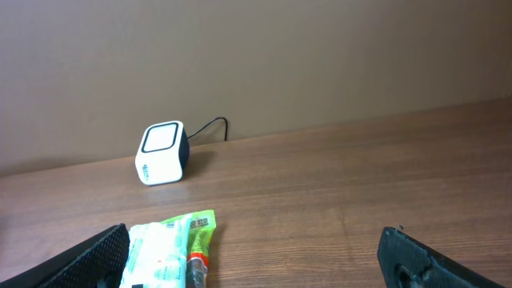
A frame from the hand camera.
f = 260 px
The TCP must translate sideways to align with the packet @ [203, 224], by 6.8 cm left.
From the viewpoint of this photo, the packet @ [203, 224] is 34.7 cm away.
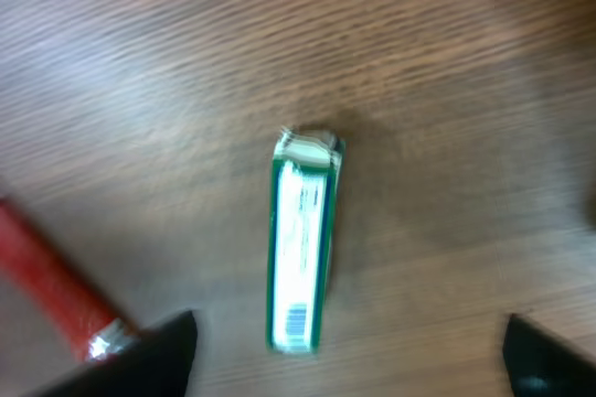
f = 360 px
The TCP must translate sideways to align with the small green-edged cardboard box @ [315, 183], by 1.3 cm left.
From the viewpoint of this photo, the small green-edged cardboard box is 13.7 cm away.
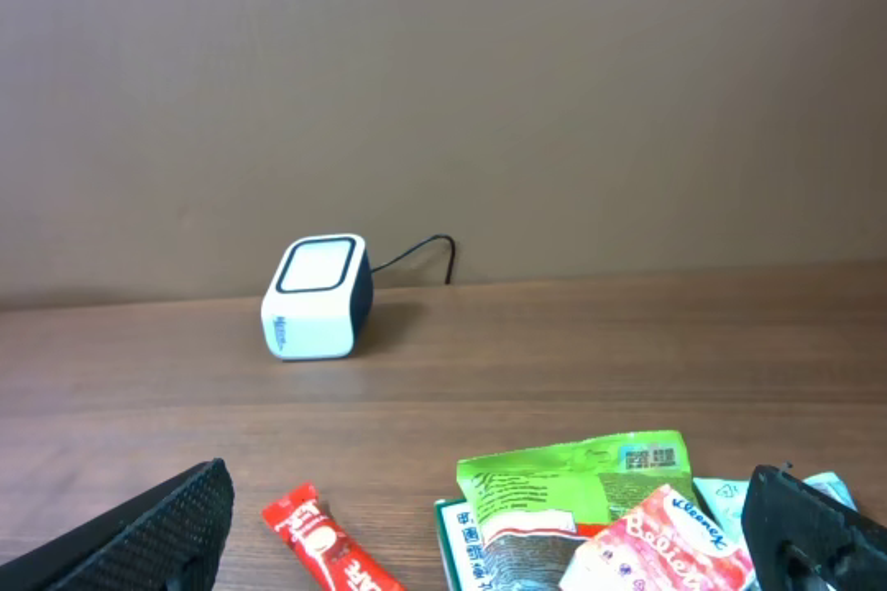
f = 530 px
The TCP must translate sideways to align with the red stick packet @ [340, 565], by 7.9 cm left.
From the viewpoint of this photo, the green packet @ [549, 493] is 27.7 cm away.
